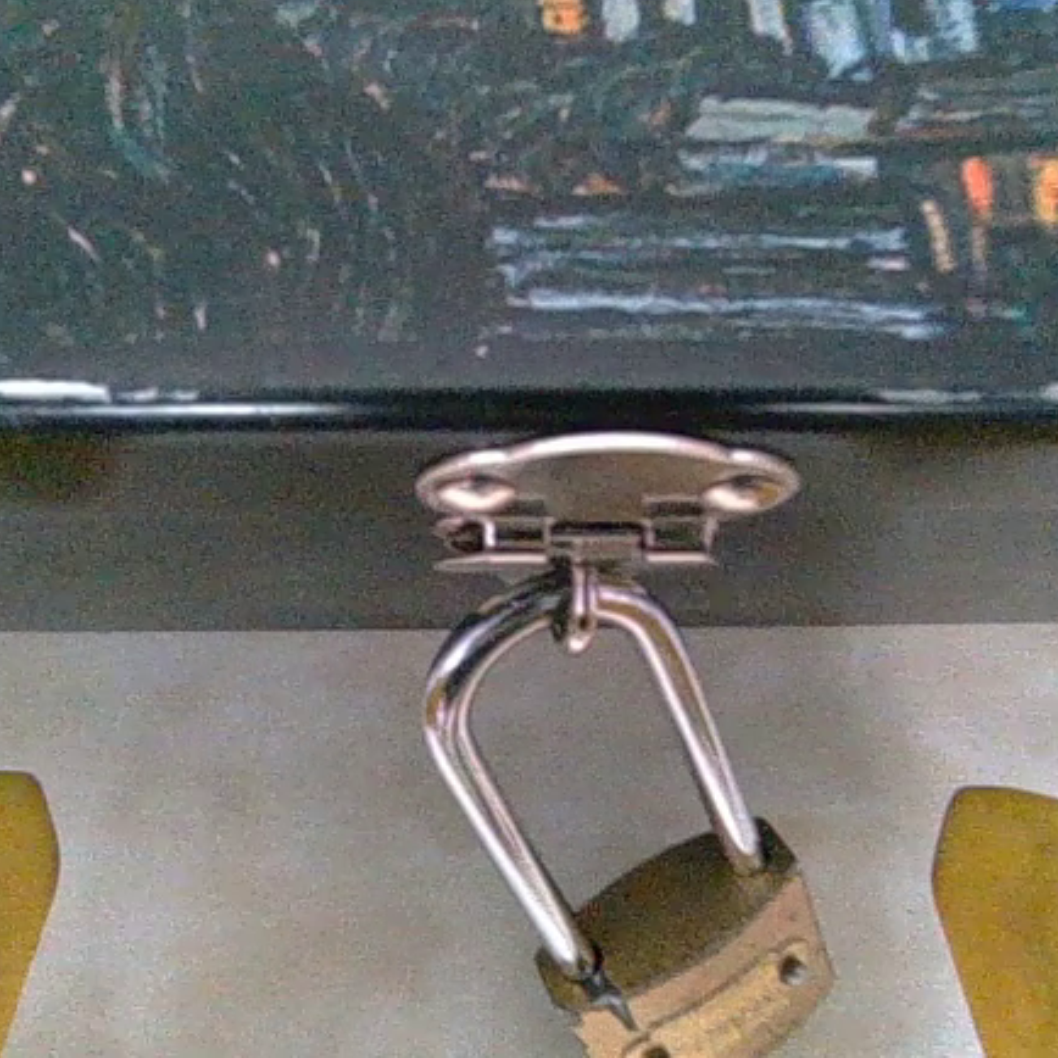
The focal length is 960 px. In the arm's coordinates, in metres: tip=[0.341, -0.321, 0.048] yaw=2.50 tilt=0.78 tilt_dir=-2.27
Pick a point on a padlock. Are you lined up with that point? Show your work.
Padlock: pixel (688, 949)
Spot straight below the gripper: (496, 830)
Gap right in the picture ≈ 0.020 m
Gap up in the picture ≈ -0.012 m
Picture right, in the arm's axes = (cos(yaw), sin(yaw)) = (cos(2.50), sin(2.50)) = (-0.801, 0.598)
Picture up, in the arm's axes = (-sin(yaw), cos(yaw)) = (-0.598, -0.801)
Move = gap right × picture right + gap up × picture up = 0.020 × (-0.801, 0.598) + (-0.012) × (-0.598, -0.801) = (-0.009, 0.022) m
New position = tip + move = (0.341, -0.321) + (-0.009, 0.022) = (0.332, -0.299) m
Length of the move = √((-0.009)² + 0.022²) = 0.024 m
Lined up (within 0.02 m)? 0.024 ≥ 0.02, so no
